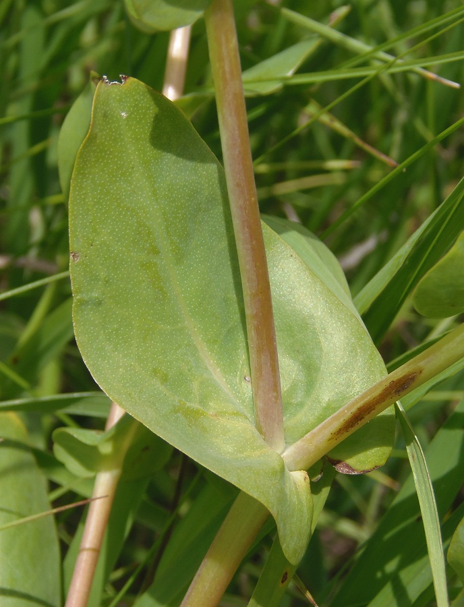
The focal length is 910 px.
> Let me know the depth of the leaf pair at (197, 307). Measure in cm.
The camera is 10.8 cm from the leaf pair at (197, 307).
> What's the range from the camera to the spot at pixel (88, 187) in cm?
Its depth is about 10.1 cm.
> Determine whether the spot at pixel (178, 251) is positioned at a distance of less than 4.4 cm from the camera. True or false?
False.
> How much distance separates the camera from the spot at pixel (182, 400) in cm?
Roughly 10.3 cm from the viewpoint.
